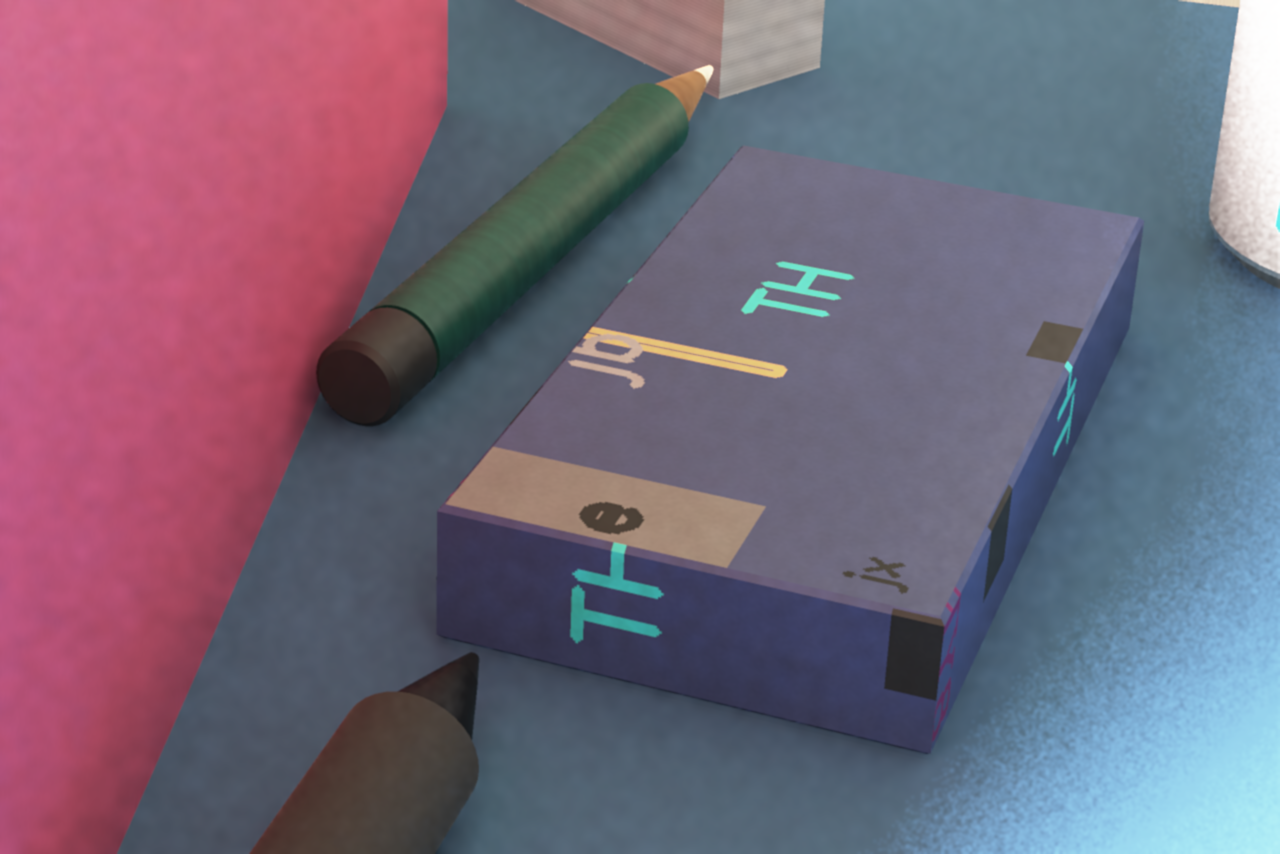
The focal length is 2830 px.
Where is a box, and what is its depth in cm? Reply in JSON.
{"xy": [798, 447], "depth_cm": 37.7}
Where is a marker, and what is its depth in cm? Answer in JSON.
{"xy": [504, 252], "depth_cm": 44.3}
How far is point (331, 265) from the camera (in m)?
0.427
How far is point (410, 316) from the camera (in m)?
0.421
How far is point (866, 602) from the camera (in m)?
0.346
